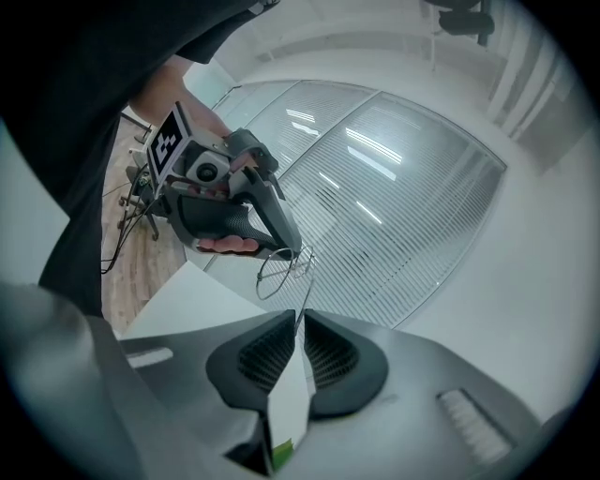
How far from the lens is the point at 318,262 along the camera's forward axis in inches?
32.80

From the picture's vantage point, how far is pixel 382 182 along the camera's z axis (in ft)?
2.52

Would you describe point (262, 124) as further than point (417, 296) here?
Yes

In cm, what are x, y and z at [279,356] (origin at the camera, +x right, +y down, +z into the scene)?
(-1.4, 8.1, 8.1)

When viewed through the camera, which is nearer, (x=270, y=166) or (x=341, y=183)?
(x=270, y=166)

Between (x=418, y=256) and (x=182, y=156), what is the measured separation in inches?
35.45

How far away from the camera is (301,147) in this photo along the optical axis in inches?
42.69

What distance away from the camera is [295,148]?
3.630 feet

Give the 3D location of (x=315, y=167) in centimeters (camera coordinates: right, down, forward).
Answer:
(11.1, -53.1, 98.3)

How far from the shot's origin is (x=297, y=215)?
3.137 feet

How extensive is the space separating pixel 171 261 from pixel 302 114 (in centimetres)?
217.6

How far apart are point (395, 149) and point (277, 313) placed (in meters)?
1.16

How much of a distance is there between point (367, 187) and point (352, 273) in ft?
1.72

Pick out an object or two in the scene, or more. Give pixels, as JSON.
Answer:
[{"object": "lenses", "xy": [279, 271]}]

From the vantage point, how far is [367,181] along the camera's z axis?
0.81 meters

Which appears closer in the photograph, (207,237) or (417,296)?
(207,237)

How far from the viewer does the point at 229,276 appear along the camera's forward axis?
1096 mm

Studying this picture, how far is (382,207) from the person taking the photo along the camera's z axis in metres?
0.74
